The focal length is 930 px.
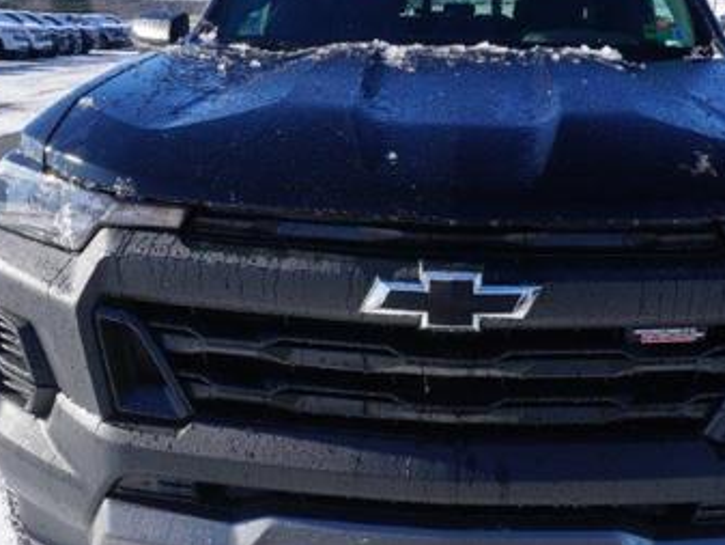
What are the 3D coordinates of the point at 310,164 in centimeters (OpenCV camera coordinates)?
(-9, -19, 168)

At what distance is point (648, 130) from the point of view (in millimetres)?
1809

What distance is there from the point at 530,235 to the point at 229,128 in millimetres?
644

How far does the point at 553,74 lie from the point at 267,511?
129 centimetres

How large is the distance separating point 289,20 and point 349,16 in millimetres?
204

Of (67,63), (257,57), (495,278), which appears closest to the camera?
(495,278)

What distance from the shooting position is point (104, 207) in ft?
5.72

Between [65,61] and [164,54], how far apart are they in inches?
1257

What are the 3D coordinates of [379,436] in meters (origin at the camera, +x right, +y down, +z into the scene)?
(0.03, 0.29, 1.62)

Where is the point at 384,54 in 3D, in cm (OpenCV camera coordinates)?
(6, -58, 249)

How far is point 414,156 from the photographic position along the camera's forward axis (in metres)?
1.68

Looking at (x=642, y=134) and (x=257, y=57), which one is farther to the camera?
(x=257, y=57)

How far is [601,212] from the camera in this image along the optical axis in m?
1.58

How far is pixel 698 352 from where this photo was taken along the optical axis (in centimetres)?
160

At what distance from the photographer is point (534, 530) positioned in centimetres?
158

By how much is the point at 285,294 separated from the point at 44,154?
684 millimetres

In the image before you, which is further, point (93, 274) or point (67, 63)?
point (67, 63)

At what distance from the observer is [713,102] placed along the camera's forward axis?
2071 millimetres

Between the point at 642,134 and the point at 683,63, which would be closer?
the point at 642,134

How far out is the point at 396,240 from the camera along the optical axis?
1588 millimetres

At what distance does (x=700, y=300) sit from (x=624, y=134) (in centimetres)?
40

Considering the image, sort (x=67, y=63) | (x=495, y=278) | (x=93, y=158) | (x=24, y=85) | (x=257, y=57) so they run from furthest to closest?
(x=67, y=63) → (x=24, y=85) → (x=257, y=57) → (x=93, y=158) → (x=495, y=278)

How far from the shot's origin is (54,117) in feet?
6.71
